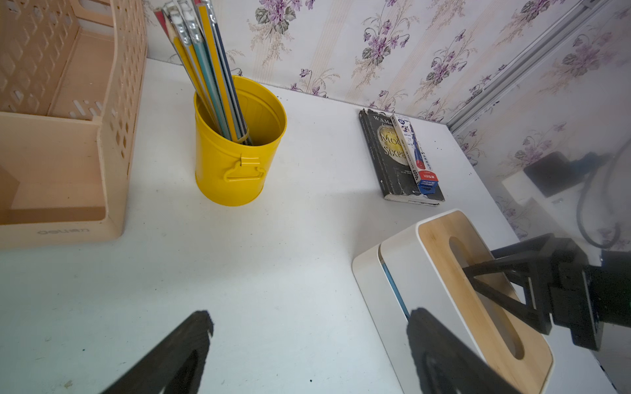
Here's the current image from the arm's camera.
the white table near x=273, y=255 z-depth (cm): 28.3
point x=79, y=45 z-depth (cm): 30.4
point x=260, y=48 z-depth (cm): 40.3
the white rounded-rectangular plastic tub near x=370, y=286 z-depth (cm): 29.2
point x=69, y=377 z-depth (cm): 17.0
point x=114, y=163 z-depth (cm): 20.3
